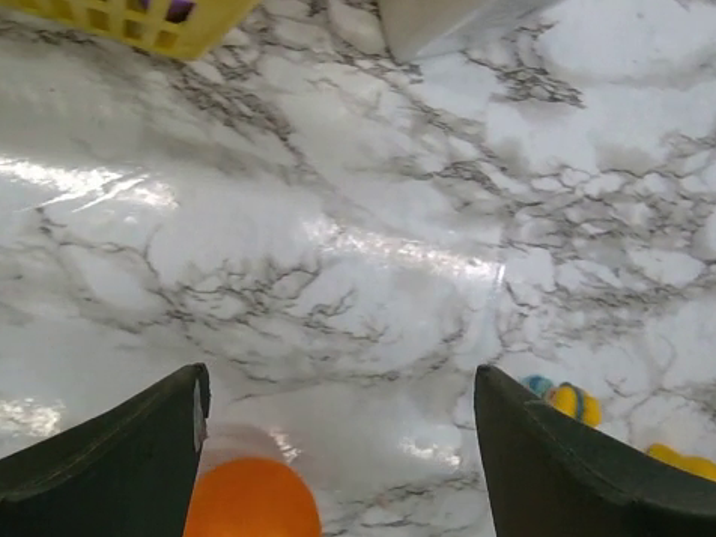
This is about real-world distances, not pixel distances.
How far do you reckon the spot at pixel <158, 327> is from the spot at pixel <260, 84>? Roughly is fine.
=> approx 14 centimetres
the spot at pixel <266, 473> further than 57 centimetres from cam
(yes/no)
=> No.
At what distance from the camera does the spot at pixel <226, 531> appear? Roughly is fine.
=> I'd estimate 27 centimetres.
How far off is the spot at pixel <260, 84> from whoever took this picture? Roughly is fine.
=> About 33 centimetres from the camera.
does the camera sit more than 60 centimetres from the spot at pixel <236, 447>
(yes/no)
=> No.
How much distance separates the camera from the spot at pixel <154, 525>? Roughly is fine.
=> 11 centimetres.
